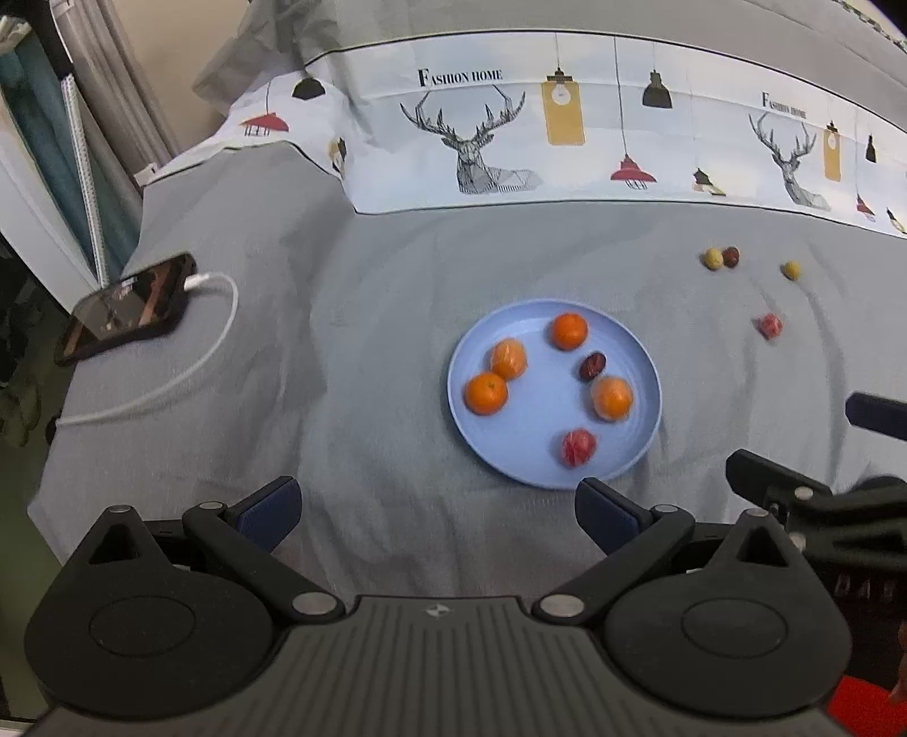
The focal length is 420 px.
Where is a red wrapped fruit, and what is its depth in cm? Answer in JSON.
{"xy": [577, 447], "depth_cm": 33.3}
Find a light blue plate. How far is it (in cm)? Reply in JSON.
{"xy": [544, 470], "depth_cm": 34.6}
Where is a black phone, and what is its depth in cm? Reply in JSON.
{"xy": [127, 306], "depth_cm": 27.1}
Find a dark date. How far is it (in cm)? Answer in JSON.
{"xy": [592, 365], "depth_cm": 38.3}
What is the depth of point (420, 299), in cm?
46.7
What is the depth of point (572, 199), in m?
0.55
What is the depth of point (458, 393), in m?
0.38
